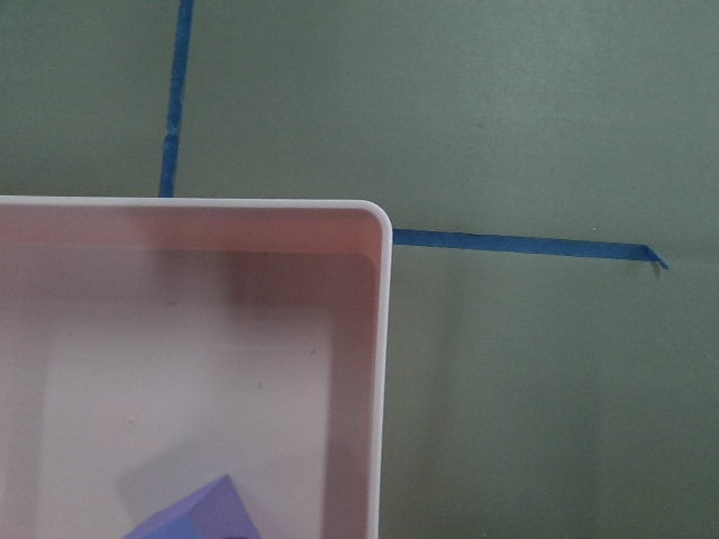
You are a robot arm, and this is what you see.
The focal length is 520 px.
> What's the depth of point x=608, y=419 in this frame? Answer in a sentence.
Point x=608, y=419 sits 31.2 centimeters from the camera.
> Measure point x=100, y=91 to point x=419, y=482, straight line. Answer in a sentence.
Point x=100, y=91 and point x=419, y=482 sit about 33.6 centimeters from each other.
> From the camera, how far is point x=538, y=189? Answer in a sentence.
The scene depth at point x=538, y=189 is 32.9 centimeters.
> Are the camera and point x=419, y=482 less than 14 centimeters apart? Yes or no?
No.
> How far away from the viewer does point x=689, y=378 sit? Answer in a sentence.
Looking through the camera, point x=689, y=378 is about 31.1 centimeters away.
